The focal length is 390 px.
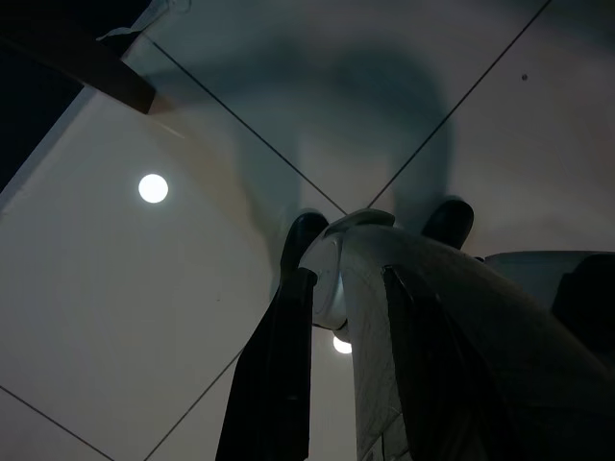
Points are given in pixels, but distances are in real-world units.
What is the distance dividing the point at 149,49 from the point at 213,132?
0.147m

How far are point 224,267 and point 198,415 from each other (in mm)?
260

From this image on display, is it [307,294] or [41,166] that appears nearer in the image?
[307,294]

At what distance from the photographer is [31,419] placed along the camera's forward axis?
628 mm

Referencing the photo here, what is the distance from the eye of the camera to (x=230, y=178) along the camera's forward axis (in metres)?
0.606

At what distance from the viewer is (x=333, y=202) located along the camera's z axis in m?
0.627

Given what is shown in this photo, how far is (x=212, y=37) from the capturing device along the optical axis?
1.884 feet

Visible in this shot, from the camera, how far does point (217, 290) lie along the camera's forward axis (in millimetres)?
627

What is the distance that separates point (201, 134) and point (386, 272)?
548 mm

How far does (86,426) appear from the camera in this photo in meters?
0.640

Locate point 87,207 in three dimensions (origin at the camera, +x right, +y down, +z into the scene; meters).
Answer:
(-0.347, -0.033, 0.594)

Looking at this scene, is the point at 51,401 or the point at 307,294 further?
the point at 51,401

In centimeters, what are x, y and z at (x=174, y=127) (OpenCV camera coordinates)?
(-21.1, -15.5, 58.8)

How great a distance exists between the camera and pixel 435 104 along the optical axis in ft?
1.972

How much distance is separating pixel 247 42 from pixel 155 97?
0.526 ft

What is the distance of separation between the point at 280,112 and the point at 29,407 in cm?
62.3

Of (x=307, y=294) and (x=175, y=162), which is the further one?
(x=175, y=162)

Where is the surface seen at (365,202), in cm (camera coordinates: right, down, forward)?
(8.5, -4.4, 63.1)

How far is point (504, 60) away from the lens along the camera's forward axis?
60.6 centimetres

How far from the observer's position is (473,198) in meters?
0.645

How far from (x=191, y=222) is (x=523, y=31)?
0.590 metres
